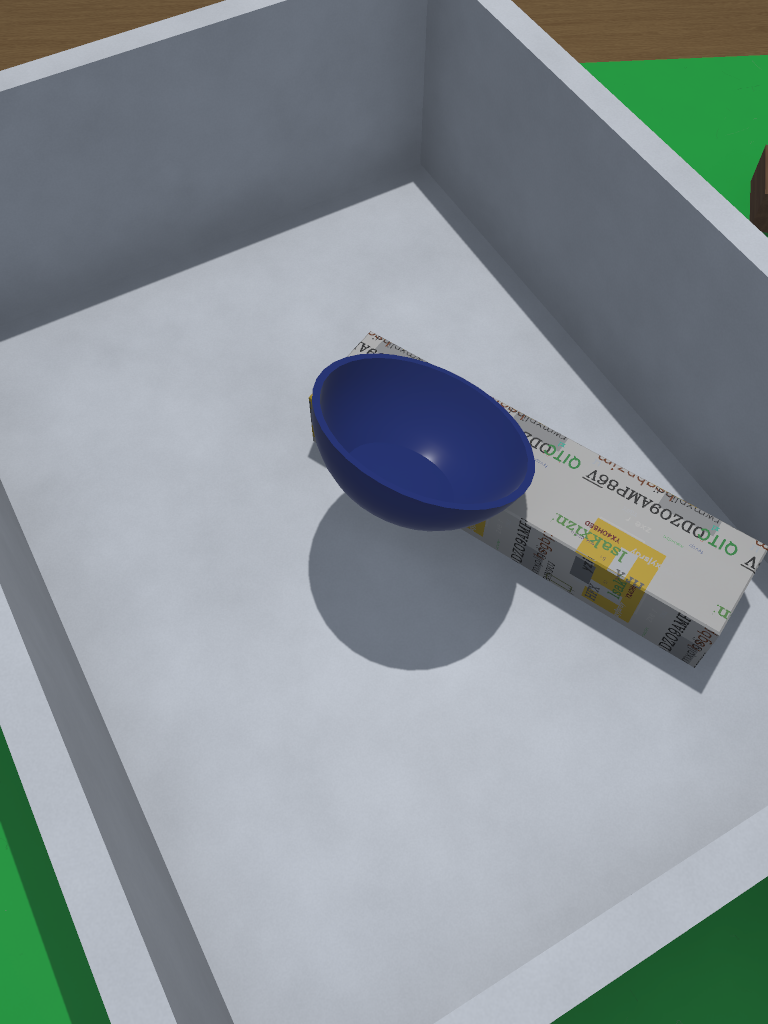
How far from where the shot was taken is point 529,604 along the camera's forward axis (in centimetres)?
40.0

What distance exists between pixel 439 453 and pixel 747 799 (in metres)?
0.178

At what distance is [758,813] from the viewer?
0.794ft

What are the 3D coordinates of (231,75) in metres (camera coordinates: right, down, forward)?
(-0.070, -0.200, 0.436)

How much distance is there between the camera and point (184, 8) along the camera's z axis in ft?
5.809

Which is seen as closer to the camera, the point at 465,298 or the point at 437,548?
the point at 437,548

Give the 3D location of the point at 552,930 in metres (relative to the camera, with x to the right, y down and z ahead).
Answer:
(0.059, 0.147, 0.336)

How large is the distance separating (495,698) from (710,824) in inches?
3.59

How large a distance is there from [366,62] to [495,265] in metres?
0.118

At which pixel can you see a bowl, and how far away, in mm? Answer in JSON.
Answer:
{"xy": [418, 442], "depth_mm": 396}

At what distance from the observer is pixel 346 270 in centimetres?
49.8

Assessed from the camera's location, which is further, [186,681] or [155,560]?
[155,560]

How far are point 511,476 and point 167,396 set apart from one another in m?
0.180

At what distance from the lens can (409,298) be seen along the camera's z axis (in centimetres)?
48.8

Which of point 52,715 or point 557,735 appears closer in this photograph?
point 52,715

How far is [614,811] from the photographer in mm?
357

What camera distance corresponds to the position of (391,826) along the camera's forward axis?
35.4cm

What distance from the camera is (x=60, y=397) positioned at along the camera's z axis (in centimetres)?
45.5
